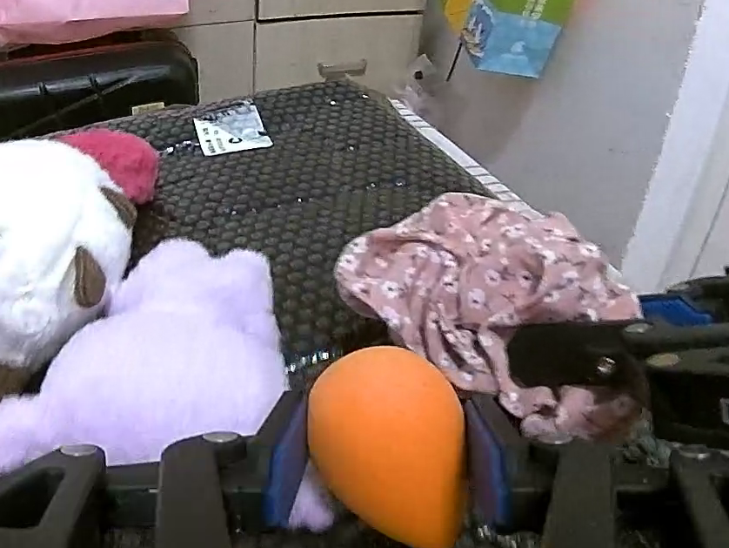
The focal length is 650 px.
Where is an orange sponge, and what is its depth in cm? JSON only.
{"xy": [385, 436], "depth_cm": 13.6}
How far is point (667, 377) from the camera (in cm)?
12.9
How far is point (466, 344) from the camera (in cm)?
19.1
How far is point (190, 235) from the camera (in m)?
0.29
